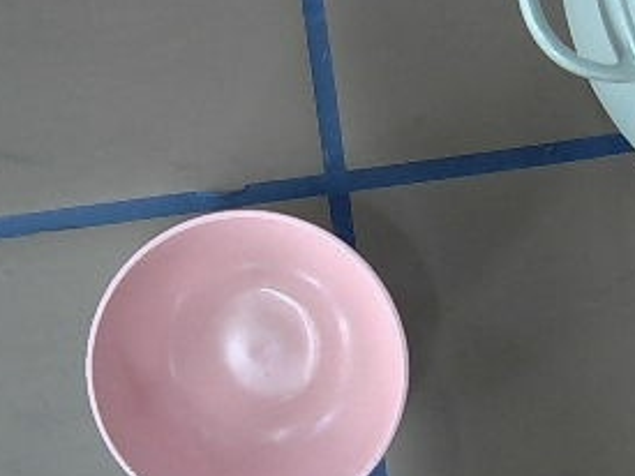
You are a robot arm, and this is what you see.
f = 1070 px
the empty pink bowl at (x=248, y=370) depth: 498 mm
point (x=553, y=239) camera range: 489 mm
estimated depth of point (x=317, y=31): 489 mm
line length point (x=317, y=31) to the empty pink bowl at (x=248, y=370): 159 mm
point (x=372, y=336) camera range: 466 mm
